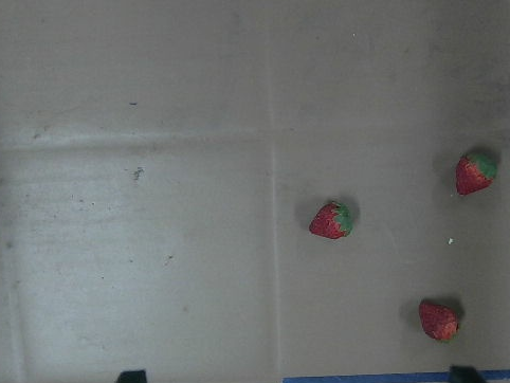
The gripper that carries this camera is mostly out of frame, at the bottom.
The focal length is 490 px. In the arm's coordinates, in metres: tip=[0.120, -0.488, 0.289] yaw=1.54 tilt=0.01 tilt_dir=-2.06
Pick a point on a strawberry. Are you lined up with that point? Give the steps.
Strawberry: pixel (332, 223)
Spot straight below the gripper: (276, 235)
Offset right in the picture ≈ 0.048 m
Offset up in the picture ≈ 0.014 m
Picture right, in the arm's axes = (cos(yaw), sin(yaw)) = (cos(1.54), sin(1.54)) = (0.031, 1.000)
Picture up, in the arm's axes = (-sin(yaw), cos(yaw)) = (-1.000, 0.031)
Move = offset right × picture right + offset up × picture up = 0.048 × (0.031, 1.000) + 0.014 × (-1.000, 0.031) = (-0.013, 0.048) m
New position = tip + move = (0.120, -0.488) + (-0.013, 0.048) = (0.107, -0.440) m
Distance to move = √((-0.013)² + 0.048²) = 0.050 m
Lined up (within 0.02 m)? 0.050 ≥ 0.02, so no
